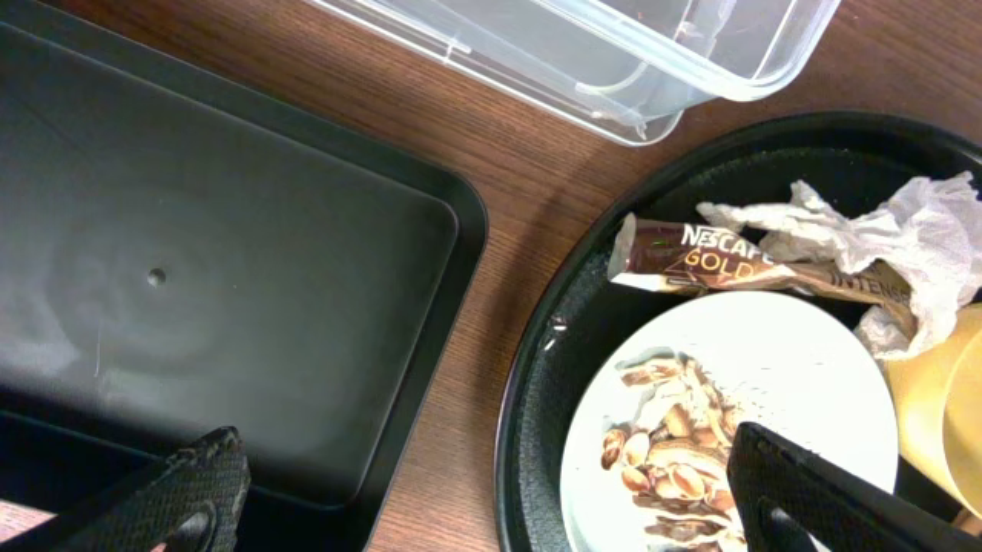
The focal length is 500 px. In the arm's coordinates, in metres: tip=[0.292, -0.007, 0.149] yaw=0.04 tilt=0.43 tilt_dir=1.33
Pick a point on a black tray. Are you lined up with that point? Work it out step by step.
Black tray: pixel (853, 154)
Going straight down, the gripper lands at: (452, 332)
Gap right in the image ≈ 0.225 m
Gap up in the image ≈ 0.096 m
Image right, in the arm's axes = (cos(yaw), sin(yaw)) = (cos(0.04), sin(0.04)) = (0.999, 0.040)
Image up, in the arm's axes = (-sin(yaw), cos(yaw)) = (-0.040, 0.999)
Move = gap right × image right + gap up × image up = 0.225 × (0.999, 0.040) + 0.096 × (-0.040, 0.999) = (0.221, 0.105) m
Goal = tip + move = (0.292, -0.007) + (0.221, 0.105) = (0.513, 0.098) m
Length of the move = √(0.221² + 0.105²) = 0.245 m
Lined up (within 0.02 m)? 0.245 ≥ 0.02, so no
